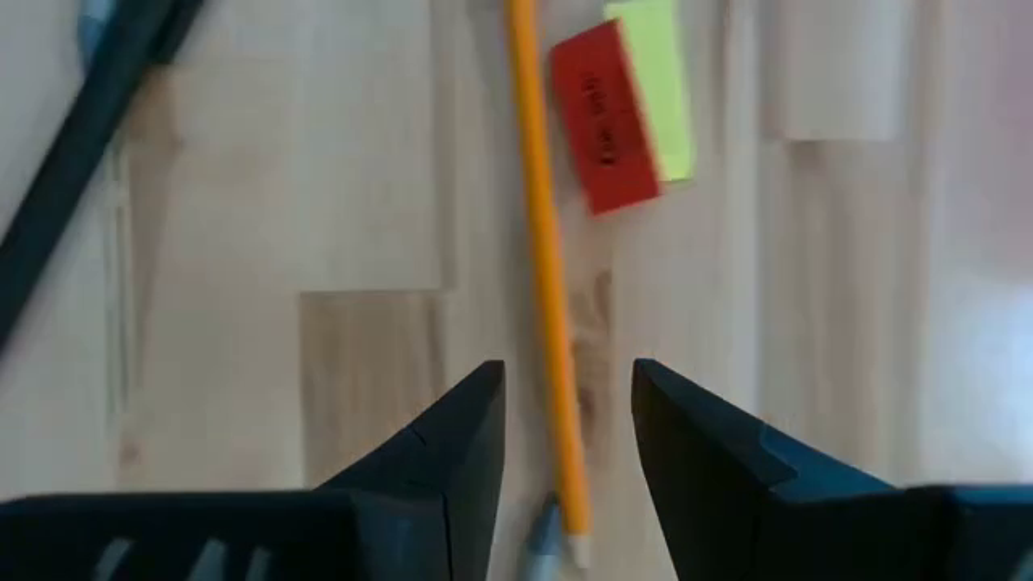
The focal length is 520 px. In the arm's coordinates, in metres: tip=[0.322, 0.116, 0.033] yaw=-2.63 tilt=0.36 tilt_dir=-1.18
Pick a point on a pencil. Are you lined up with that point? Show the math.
Pencil: pixel (546, 307)
Going straight down, the gripper lands at: (558, 360)
Gap right in the image ≈ -0.003 m
Gap up in the image ≈ 0.014 m
Image right, in the arm's axes = (cos(yaw), sin(yaw)) = (cos(-2.63), sin(-2.63)) = (-0.872, -0.490)
Image up, in the arm's axes = (-sin(yaw), cos(yaw)) = (0.490, -0.872)
Move = gap right * image right + gap up * image up = -0.003 * (-0.872, -0.490) + 0.014 * (0.490, -0.872) = (0.009, -0.011) m
Goal = tip + move = (0.322, 0.116) + (0.009, -0.011) = (0.331, 0.105) m
Length of the move = sqrt(0.009^2 + (-0.011)^2) = 0.014 m
Lined up (within 0.02 m)? 0.014 < 0.02, so yes
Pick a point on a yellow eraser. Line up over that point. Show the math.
Yellow eraser: pixel (662, 81)
Going straight down, the gripper lands at: (558, 360)
Gap right in the image ≈ 0.028 m
Gap up in the image ≈ 0.077 m
Image right, in the arm's axes = (cos(yaw), sin(yaw)) = (cos(-2.63), sin(-2.63)) = (-0.872, -0.490)
Image up, in the arm's axes = (-sin(yaw), cos(yaw)) = (0.490, -0.872)
Move = gap right * image right + gap up * image up = 0.028 * (-0.872, -0.490) + 0.077 * (0.490, -0.872) = (0.013, -0.081) m
Goal = tip + move = (0.322, 0.116) + (0.013, -0.081) = (0.335, 0.035) m
Length of the move = sqrt(0.013^2 + (-0.081)^2) = 0.082 m
Already lined up (within 0.02 m)? 0.082 >= 0.02, so no
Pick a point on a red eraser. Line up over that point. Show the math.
Red eraser: pixel (606, 115)
Going straight down, the gripper lands at: (558, 360)
Gap right in the image ≈ 0.012 m
Gap up in the image ≈ 0.066 m
Image right, in the arm's axes = (cos(yaw), sin(yaw)) = (cos(-2.63), sin(-2.63)) = (-0.872, -0.490)
Image up, in the arm's axes = (-sin(yaw), cos(yaw)) = (0.490, -0.872)
Move = gap right * image right + gap up * image up = 0.012 * (-0.872, -0.490) + 0.066 * (0.490, -0.872) = (0.022, -0.063) m
Goal = tip + move = (0.322, 0.116) + (0.022, -0.063) = (0.344, 0.053) m
Length of the move = sqrt(0.022^2 + (-0.063)^2) = 0.067 m
Already lined up (within 0.02 m)? 0.067 >= 0.02, so no
